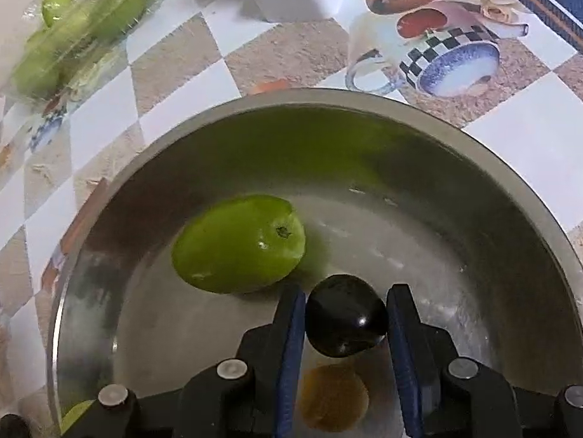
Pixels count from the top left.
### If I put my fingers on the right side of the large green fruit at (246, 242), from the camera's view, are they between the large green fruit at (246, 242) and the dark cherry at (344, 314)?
yes

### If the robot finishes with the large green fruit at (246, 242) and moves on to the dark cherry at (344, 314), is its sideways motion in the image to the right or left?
right

